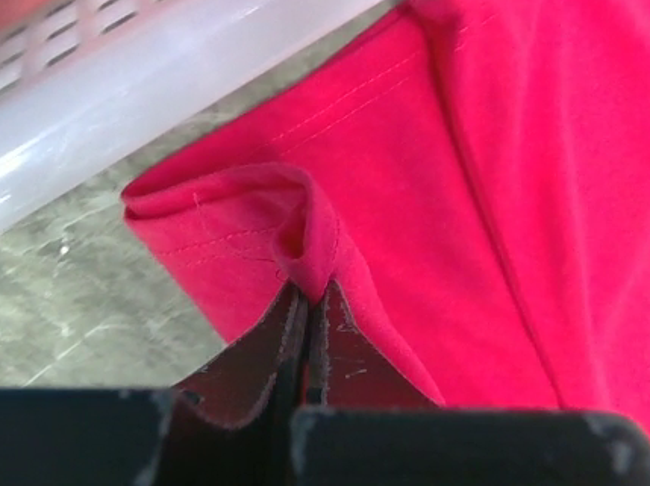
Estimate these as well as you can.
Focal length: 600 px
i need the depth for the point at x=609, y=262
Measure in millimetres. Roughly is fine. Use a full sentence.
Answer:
The point at x=609, y=262 is at a depth of 249 millimetres.
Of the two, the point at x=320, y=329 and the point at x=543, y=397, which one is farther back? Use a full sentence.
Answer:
Of the point at x=320, y=329 and the point at x=543, y=397, the camera is farther from the point at x=543, y=397.
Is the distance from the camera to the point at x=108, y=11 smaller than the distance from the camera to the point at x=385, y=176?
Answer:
yes
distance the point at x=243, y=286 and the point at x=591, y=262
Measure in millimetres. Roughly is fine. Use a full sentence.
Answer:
As the crow flies, the point at x=243, y=286 to the point at x=591, y=262 is 145 millimetres.
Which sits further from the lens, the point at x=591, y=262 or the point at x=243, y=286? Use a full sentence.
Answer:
Of the point at x=243, y=286 and the point at x=591, y=262, the one with the larger depth is the point at x=591, y=262.
